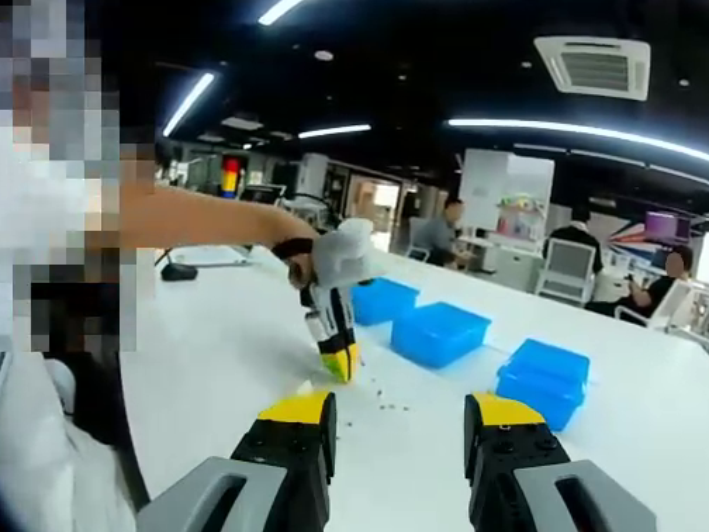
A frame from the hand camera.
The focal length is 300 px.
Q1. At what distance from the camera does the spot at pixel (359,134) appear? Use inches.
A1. 173.8 in.

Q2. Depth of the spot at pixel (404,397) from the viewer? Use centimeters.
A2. 33.0 cm.

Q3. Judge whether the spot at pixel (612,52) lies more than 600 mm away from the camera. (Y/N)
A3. Y.

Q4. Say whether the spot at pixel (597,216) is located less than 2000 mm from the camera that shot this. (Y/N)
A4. N.

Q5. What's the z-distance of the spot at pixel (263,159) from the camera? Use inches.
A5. 195.9 in.

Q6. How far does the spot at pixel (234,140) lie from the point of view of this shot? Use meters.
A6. 4.826 m.

